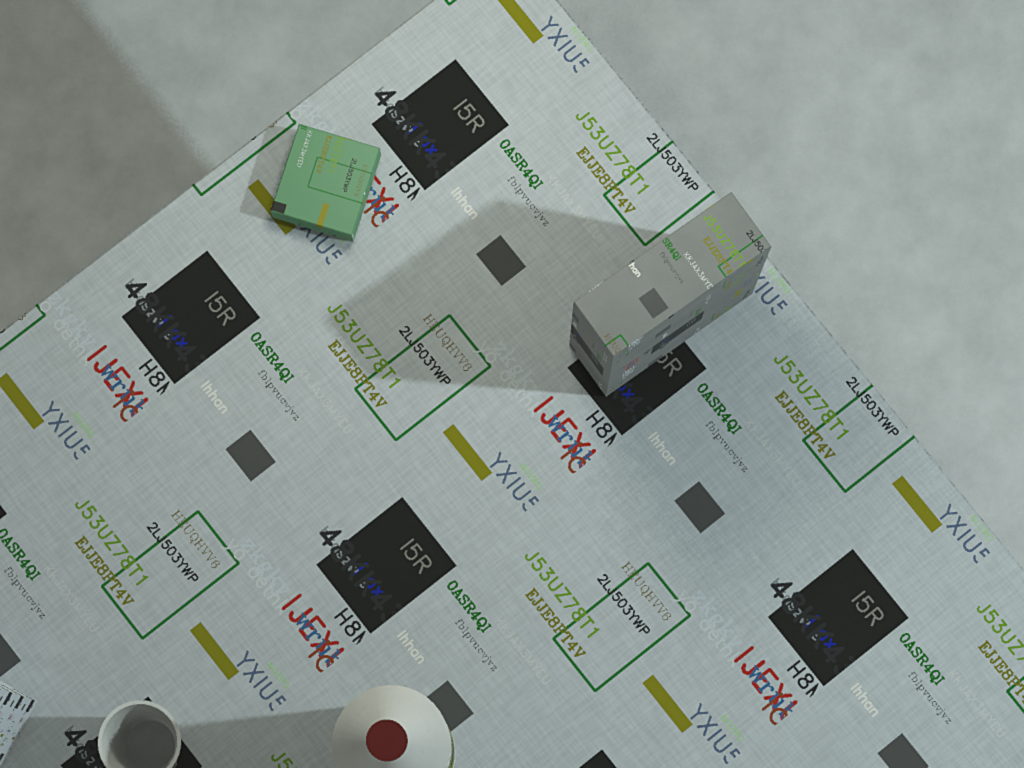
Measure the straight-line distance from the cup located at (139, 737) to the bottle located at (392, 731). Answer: About 0.38 m.
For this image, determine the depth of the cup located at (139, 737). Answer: About 2.63 m.
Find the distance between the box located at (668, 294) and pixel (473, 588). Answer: About 0.33 m.
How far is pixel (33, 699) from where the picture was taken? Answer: About 2.63 m.
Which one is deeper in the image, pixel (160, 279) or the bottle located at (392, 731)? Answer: Pixel (160, 279).
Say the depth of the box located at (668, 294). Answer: About 2.48 m.
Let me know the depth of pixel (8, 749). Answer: About 2.63 m.
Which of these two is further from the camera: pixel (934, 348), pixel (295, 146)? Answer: Pixel (934, 348).
